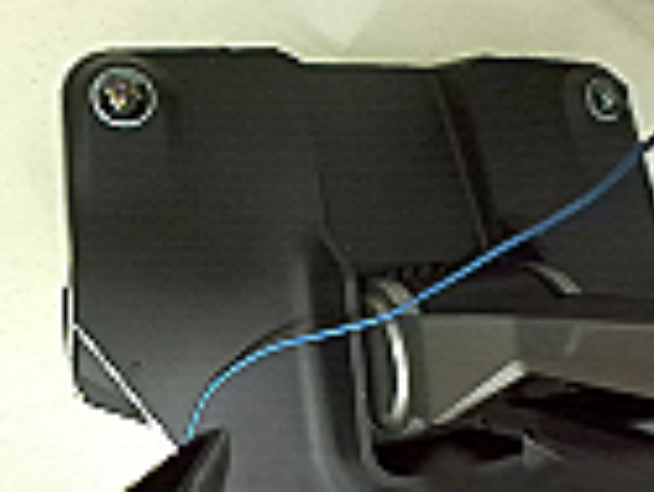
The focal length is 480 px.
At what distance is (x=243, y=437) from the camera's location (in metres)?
0.378

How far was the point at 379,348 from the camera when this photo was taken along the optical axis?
1.207 feet

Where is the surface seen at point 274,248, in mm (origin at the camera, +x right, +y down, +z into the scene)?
(-47, 2, 420)

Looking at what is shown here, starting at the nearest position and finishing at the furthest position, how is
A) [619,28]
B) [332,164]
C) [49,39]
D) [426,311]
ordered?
[426,311]
[332,164]
[49,39]
[619,28]

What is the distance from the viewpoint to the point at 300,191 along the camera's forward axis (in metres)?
0.435

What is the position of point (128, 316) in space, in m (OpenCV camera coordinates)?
(-0.167, 0.059, 0.387)

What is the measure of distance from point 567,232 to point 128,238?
1.501ft

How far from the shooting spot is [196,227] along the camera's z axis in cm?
41.3

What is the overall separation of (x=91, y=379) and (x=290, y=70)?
1.079 ft

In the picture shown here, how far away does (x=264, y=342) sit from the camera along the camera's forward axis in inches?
15.66

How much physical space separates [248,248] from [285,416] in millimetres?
145

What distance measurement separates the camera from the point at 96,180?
1.298ft

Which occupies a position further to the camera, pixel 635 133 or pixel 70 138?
pixel 635 133

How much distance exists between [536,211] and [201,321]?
0.373 meters

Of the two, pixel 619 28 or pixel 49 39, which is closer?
pixel 49 39

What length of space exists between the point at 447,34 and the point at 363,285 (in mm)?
624

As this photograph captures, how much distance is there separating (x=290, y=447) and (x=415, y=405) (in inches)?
4.30

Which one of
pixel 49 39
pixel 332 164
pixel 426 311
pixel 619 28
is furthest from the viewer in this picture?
pixel 619 28

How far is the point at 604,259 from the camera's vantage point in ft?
1.807

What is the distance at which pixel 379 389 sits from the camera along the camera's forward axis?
366mm

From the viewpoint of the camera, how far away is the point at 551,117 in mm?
568

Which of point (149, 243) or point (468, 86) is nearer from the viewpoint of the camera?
point (149, 243)

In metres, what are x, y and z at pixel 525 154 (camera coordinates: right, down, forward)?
(0.221, -0.103, 0.548)
